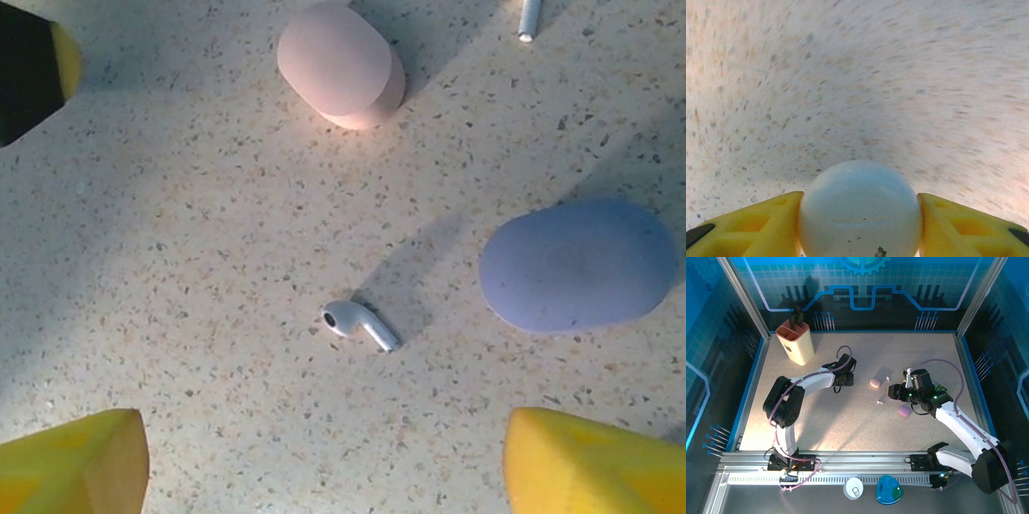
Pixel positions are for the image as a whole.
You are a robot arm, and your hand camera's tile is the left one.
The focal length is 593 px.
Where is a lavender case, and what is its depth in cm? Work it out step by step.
Pixel: (578, 264)
Endpoints: (565, 204), (590, 328)
Span in the image = sqrt((590 - 565)**2 + (328 - 204)**2) = 126 px
True span ~ 4.0 cm
Distance from the camera = focal length * true span / span in the image = 593 * 4.0 / 126 = 18.8 cm
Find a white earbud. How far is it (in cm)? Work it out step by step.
Pixel: (356, 320)
Endpoints: (323, 309), (397, 336)
Span in the image = sqrt((397 - 323)**2 + (336 - 309)**2) = 79 px
True span ~ 3.1 cm
Distance from the camera = focal length * true span / span in the image = 593 * 3.1 / 79 = 23.3 cm
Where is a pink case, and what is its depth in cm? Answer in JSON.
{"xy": [341, 64], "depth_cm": 23.9}
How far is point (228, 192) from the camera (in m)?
0.286
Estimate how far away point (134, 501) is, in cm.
8.9
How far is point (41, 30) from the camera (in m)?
0.240
